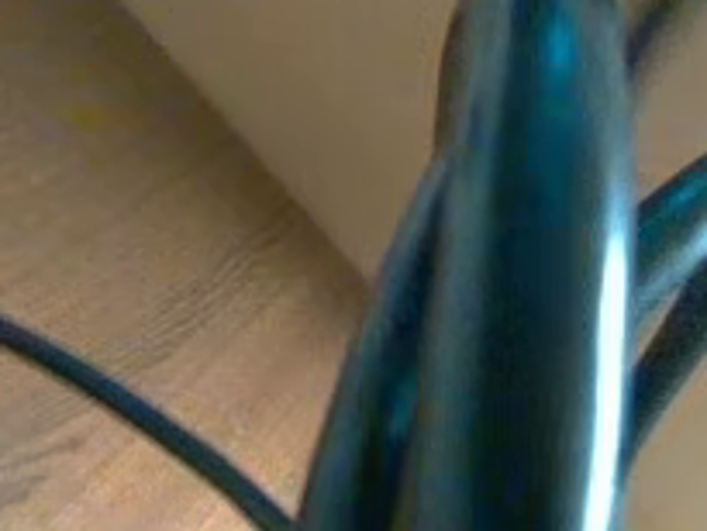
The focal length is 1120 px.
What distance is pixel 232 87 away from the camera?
90.0cm

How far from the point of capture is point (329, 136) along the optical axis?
0.890 m

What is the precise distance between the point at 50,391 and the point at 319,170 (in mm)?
373

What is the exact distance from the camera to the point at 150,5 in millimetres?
899

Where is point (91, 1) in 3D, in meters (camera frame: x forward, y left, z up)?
(0.857, 0.204, 0.205)

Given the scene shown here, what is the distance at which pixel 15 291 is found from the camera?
604mm

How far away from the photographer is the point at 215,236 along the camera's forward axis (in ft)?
2.574

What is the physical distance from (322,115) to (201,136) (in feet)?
0.320

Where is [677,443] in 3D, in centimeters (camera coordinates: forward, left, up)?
(88.8, -25.2, -13.9)

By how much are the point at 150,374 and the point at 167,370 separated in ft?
0.050

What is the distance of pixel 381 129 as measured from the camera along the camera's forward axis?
876mm

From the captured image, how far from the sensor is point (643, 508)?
0.914 m

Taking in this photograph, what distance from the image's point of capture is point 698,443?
88.3 centimetres

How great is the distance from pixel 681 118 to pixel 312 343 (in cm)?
30.9

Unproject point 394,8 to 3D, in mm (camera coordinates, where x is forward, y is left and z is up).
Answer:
(843, -30, 194)

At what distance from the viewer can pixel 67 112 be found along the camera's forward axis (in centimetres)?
74.1
